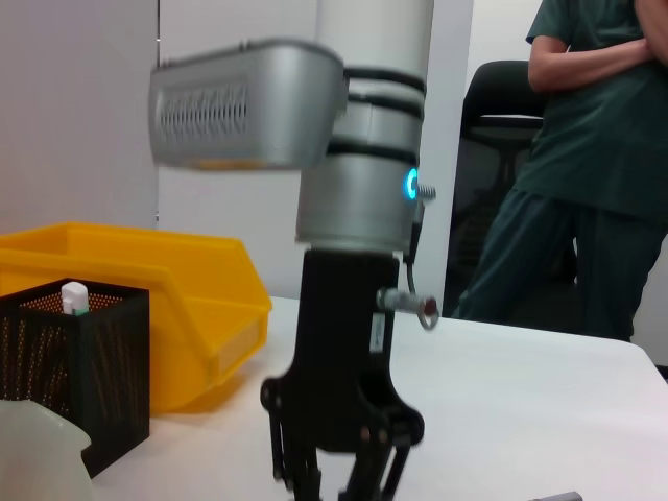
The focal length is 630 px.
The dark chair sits 231.9 cm from the camera.
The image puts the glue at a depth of 37.9 cm.
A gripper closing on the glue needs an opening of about 1.5 cm.
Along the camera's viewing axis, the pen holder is 38.6 cm out.
